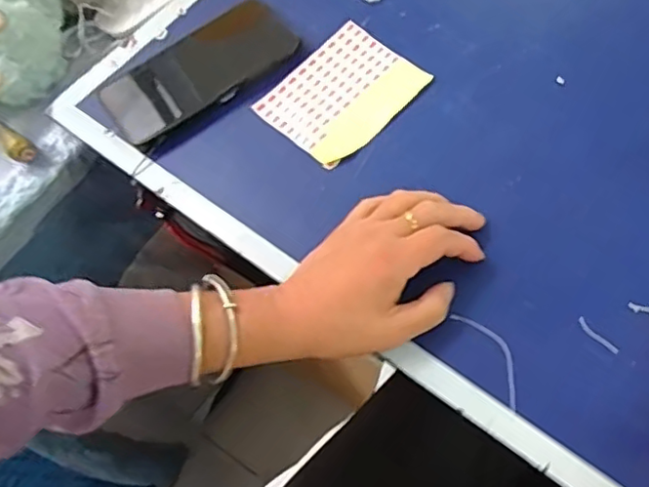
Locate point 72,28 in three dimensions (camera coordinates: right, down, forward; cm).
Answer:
(-23.3, -20.8, 64.8)

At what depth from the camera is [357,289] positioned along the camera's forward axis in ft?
1.269

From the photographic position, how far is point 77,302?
0.367 meters

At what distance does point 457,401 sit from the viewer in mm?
387

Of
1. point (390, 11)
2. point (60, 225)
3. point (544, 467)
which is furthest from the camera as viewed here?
point (60, 225)

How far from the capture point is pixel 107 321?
1.211 feet

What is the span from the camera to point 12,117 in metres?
0.622

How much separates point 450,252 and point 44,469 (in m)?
0.601

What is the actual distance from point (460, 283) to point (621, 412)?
139 mm

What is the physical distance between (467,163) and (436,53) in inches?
4.51

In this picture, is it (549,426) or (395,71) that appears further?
(395,71)

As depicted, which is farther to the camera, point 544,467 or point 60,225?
point 60,225

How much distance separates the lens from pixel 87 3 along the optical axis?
2.103 feet

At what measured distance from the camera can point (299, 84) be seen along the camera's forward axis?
0.528 m

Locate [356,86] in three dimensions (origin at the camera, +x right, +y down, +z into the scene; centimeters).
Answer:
(3.1, -13.6, 52.1)

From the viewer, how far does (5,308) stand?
360 millimetres

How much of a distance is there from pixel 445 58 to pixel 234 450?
0.712m

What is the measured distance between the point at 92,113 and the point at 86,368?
0.965 feet

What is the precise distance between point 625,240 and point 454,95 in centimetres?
18.6

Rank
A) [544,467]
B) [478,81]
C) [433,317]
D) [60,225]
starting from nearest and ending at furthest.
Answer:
[544,467] < [433,317] < [478,81] < [60,225]

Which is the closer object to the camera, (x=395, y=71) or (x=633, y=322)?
(x=633, y=322)

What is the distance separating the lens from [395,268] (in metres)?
0.385

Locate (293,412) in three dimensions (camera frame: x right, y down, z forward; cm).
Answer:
(-4.0, 27.1, 99.2)
